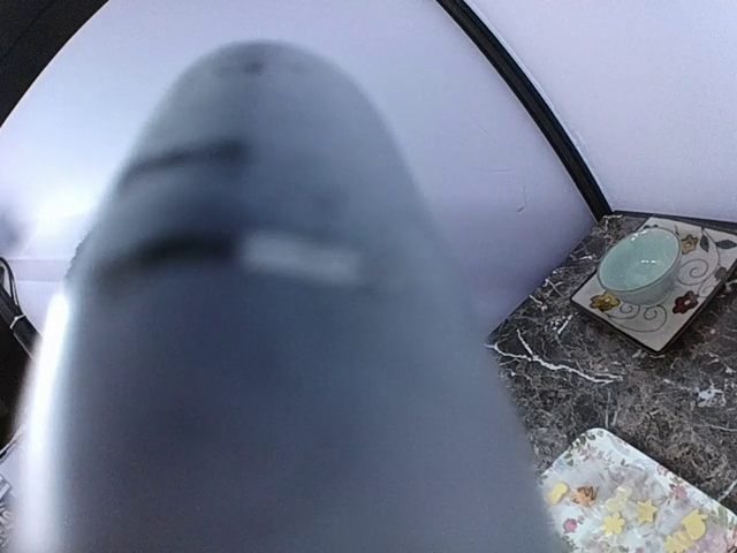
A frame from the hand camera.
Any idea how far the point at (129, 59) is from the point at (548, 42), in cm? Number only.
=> 70.0
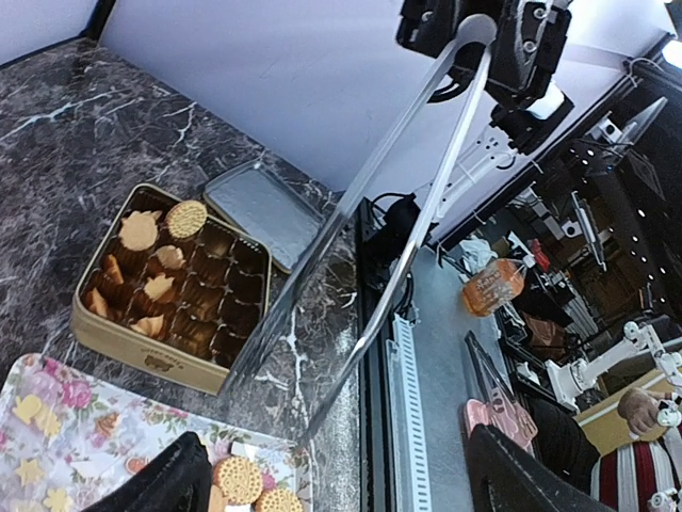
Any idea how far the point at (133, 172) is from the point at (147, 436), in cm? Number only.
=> 34.2
